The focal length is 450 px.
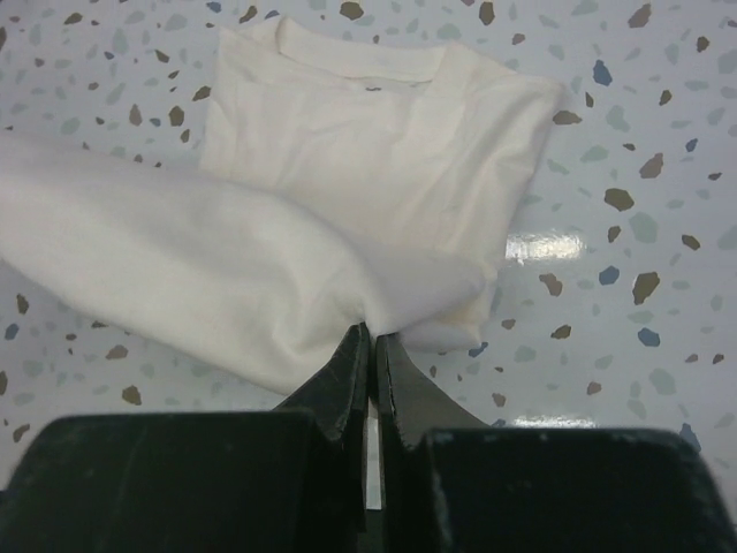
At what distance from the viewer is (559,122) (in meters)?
0.345

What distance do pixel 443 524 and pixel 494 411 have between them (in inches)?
12.59

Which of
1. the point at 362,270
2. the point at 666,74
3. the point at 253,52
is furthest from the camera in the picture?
the point at 253,52

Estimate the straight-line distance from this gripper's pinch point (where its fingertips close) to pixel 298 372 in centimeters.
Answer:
2.9

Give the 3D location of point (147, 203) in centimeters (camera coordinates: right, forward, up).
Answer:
(-9.1, 17.9, 3.2)

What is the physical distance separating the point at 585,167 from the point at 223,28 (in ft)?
1.078

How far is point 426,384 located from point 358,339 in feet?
0.119

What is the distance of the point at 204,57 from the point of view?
0.397 meters

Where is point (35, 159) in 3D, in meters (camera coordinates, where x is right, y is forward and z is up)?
(-0.148, 0.193, 0.053)

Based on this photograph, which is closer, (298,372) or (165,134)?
(298,372)

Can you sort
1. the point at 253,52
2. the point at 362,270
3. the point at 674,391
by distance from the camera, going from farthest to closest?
1. the point at 253,52
2. the point at 674,391
3. the point at 362,270

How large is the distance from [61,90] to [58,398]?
28.0cm

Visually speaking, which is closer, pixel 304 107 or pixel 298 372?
pixel 298 372

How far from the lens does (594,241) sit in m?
0.332

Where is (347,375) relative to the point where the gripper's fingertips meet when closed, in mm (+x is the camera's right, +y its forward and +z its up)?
(-5, -50, -2)

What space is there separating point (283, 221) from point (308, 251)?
1.9 centimetres

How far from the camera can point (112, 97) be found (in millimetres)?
407

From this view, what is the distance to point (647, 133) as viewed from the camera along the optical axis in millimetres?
334

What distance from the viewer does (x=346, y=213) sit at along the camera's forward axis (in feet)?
1.190

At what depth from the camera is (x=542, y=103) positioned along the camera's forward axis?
334mm

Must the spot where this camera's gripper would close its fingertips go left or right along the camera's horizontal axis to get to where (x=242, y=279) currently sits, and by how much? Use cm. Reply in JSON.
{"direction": "left", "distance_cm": 4.7}

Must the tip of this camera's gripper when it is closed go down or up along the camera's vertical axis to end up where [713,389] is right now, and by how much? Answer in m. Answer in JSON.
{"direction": "down", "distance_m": 0.056}

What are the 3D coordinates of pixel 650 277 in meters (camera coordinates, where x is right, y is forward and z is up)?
(0.196, 0.324, 0.005)

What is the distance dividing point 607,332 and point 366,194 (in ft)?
0.681

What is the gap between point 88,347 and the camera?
1.262ft

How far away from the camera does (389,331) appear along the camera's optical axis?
139mm

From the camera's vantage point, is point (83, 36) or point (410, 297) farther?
point (83, 36)
